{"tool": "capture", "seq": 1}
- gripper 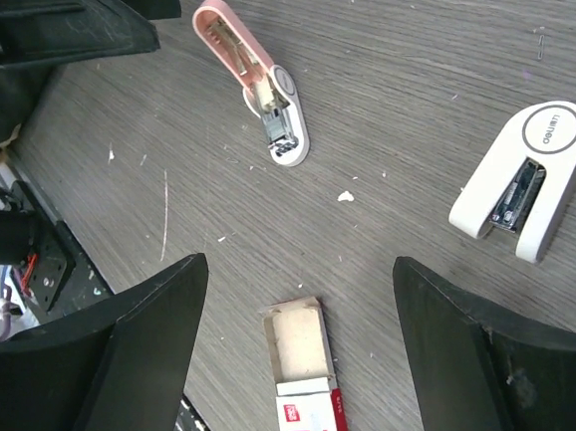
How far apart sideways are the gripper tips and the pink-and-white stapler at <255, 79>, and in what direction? Around 0.031 metres left.
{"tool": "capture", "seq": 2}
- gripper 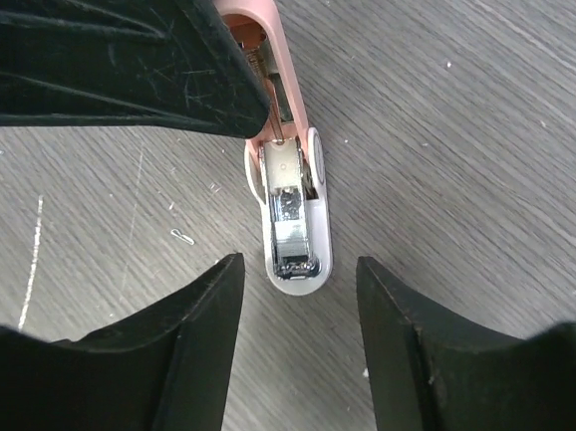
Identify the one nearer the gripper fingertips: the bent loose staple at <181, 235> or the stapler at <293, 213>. Nearer: the stapler
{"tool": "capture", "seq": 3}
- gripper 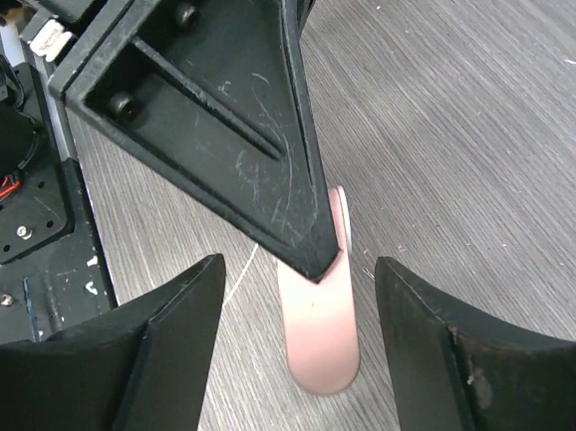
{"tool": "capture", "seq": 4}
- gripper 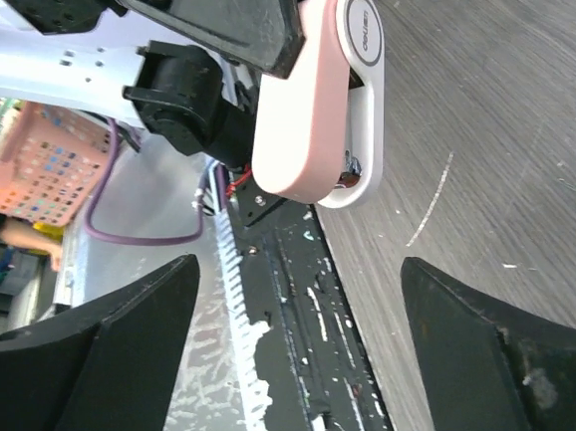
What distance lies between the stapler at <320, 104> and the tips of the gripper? approx 0.067 metres
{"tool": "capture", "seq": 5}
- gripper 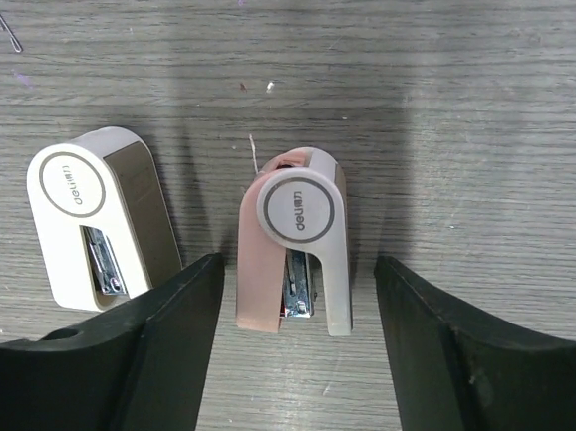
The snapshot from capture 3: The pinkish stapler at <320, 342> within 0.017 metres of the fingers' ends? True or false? false
